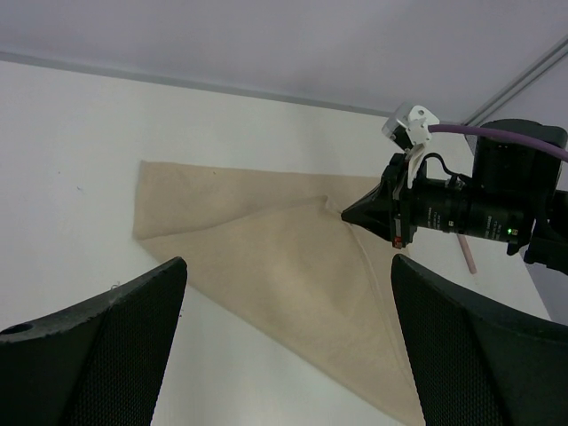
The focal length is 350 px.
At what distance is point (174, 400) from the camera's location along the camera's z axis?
431mm

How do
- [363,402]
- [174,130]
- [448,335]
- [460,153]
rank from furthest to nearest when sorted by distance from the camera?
[460,153] → [174,130] → [363,402] → [448,335]

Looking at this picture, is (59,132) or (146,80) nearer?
(59,132)

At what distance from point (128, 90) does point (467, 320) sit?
67.0 cm

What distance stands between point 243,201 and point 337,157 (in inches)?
9.58

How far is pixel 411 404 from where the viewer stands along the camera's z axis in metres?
0.55

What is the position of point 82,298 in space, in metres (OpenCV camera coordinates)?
(-0.266, 0.107, 0.444)

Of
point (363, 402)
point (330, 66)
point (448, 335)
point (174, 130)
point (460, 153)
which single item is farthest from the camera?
point (460, 153)

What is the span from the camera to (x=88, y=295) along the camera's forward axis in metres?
0.45

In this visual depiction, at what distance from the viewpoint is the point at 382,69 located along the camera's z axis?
764 mm

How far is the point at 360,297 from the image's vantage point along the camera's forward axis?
1.950 feet

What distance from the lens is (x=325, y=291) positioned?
1.881 feet

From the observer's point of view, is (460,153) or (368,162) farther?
(460,153)

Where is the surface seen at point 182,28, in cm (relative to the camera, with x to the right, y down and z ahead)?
(-18.2, -31.8, 58.9)

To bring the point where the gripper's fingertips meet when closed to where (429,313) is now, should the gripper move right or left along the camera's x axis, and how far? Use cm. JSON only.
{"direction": "right", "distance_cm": 4.5}

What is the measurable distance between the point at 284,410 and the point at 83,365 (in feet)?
1.52

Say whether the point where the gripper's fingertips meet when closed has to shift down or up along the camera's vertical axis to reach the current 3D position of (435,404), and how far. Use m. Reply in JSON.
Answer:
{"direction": "down", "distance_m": 0.038}

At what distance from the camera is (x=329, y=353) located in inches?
20.99

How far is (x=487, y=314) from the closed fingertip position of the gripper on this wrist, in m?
0.08

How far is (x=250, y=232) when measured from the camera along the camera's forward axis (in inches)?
22.47

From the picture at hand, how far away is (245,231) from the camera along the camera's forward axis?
0.57 m

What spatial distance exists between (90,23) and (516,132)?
0.62 m

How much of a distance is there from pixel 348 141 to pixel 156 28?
42.4 cm

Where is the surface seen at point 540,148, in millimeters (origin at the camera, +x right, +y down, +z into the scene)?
(209, -56, 287)

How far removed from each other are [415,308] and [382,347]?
0.50 metres

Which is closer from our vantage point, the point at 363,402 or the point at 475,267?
the point at 363,402

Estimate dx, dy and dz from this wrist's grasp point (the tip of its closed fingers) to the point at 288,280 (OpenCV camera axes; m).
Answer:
(0.001, 0.085, 0.410)
